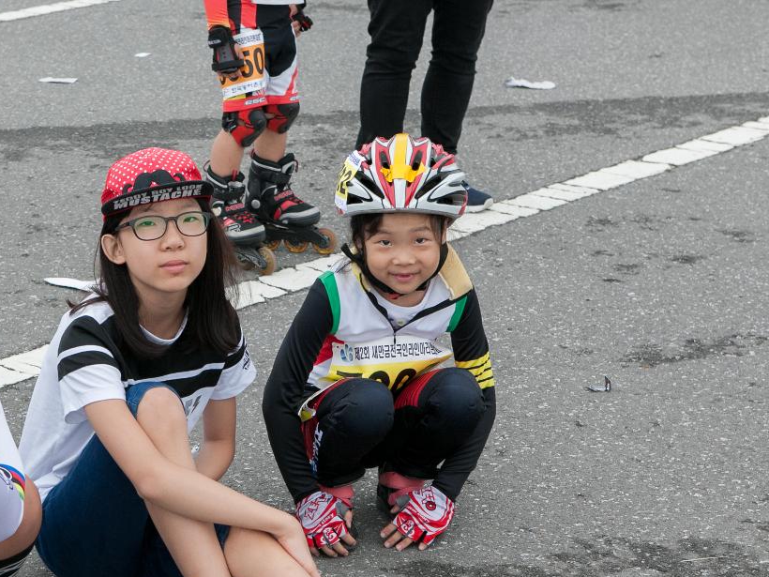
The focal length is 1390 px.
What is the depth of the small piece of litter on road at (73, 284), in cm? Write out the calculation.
Edges: (43, 280), (96, 287)
Real size: about 21.3 cm
Size in pixels = sqrt((96 - 43)^2 + (287 - 280)^2) = 53 px
Distance from the camera = focal length * real size / size in pixels = 1390 * 21.3 / 53 = 558.6 cm
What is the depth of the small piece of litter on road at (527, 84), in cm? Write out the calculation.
Edges: (505, 82), (556, 86)
Real size: about 31.9 cm
Size in pixels = sqrt((556 - 505)^2 + (86 - 82)^2) = 51 px
Distance from the camera = focal length * real size / size in pixels = 1390 * 31.9 / 51 = 869.4 cm
